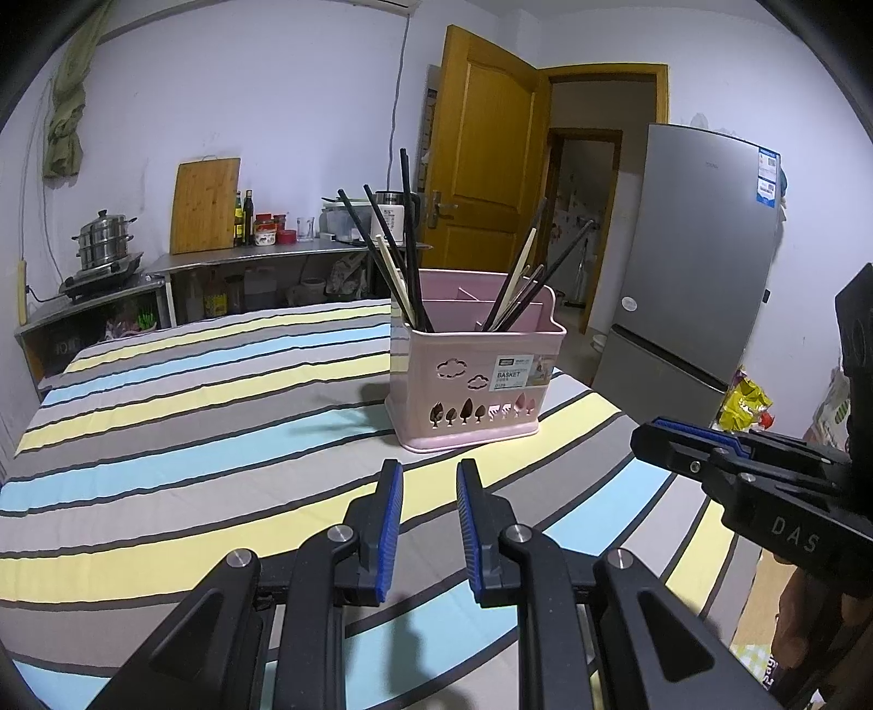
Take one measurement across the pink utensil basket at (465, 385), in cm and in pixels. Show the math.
Real size ≈ 17.4 cm
Opposite edges: (470, 445), (482, 272)
Size in the image = sqrt((482 - 470)^2 + (445 - 272)^2) = 173 px
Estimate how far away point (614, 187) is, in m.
2.235
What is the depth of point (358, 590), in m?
0.065
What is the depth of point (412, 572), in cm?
18.5
